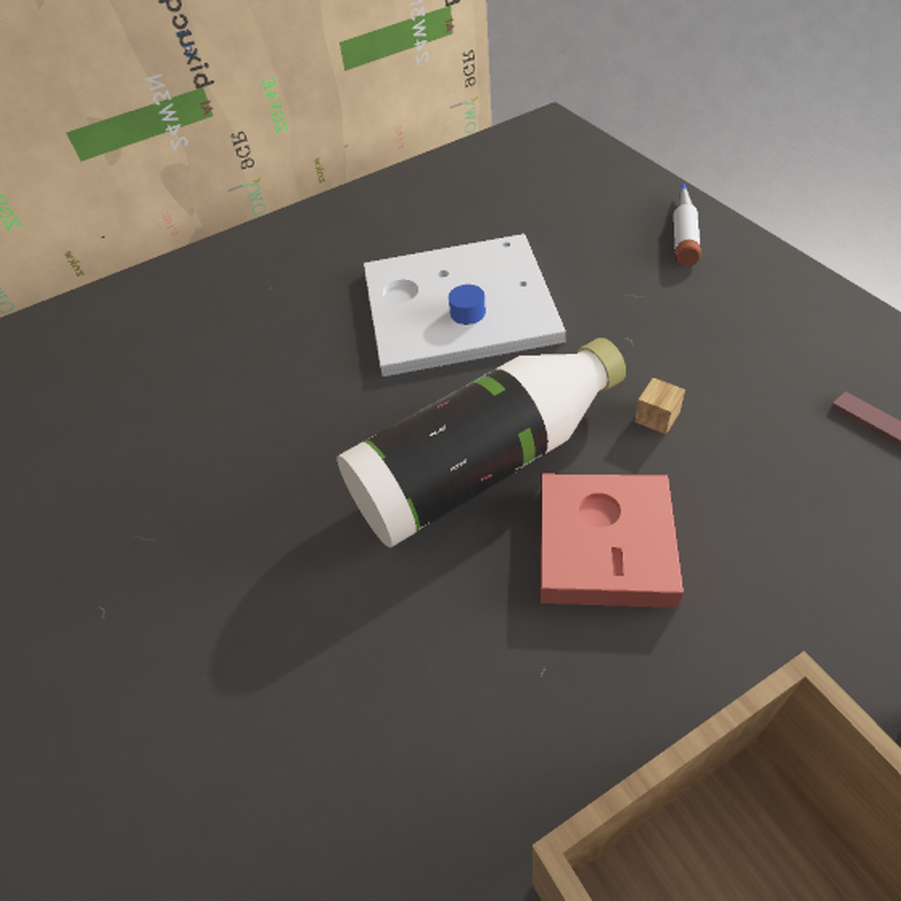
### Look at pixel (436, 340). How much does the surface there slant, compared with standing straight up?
90°

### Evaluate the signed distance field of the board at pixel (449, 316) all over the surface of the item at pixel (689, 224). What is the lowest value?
9.9 cm

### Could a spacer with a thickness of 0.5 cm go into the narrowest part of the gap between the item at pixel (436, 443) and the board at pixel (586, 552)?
yep

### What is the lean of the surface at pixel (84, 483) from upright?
90°

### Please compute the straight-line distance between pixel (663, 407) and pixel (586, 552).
10.8 cm

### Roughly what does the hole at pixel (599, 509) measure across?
2.2 cm

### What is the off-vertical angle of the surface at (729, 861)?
90°

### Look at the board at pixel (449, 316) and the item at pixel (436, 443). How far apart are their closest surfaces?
4.2 cm

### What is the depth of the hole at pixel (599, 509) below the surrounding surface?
0.5 cm

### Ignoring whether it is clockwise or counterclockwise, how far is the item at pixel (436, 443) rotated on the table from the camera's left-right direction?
34°

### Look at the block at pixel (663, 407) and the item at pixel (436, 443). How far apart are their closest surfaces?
1.4 cm

